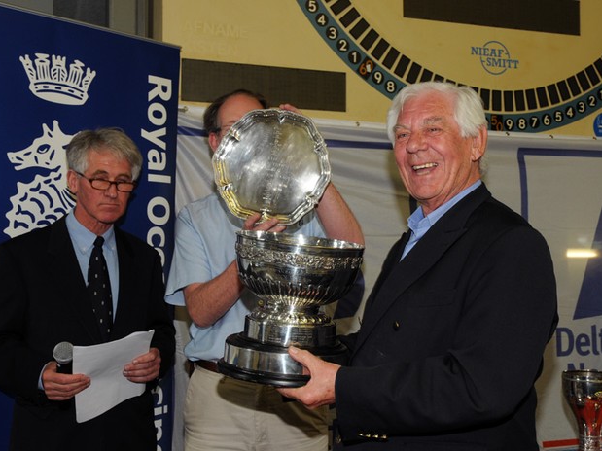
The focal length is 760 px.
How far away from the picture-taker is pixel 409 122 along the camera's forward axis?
1749 mm

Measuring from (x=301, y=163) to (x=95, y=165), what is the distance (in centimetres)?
76

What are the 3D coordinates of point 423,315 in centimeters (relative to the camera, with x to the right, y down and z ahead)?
(25, 18, 154)

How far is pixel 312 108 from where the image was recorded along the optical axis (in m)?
3.78

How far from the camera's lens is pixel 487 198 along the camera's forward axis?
1.69m

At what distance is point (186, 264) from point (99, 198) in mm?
406

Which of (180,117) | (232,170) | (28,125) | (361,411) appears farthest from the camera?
(180,117)

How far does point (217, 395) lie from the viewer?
2266mm

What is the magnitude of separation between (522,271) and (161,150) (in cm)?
174

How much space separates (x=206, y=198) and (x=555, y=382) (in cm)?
220

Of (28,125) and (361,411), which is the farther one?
(28,125)

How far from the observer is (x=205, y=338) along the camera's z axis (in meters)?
2.28

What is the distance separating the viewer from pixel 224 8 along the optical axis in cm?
360

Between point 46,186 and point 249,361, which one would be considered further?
point 46,186

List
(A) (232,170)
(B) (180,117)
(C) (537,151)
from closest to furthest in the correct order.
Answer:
(A) (232,170), (B) (180,117), (C) (537,151)

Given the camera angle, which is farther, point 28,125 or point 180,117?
point 180,117

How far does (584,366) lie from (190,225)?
7.85 ft

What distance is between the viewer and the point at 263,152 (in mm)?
2130

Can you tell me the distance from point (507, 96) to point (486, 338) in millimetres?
3074

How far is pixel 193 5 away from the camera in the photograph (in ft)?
11.6

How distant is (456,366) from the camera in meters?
1.41

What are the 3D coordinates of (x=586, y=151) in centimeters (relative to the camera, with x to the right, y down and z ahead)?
(148, -39, 395)

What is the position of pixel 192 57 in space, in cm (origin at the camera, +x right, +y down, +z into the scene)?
(-50, -78, 352)
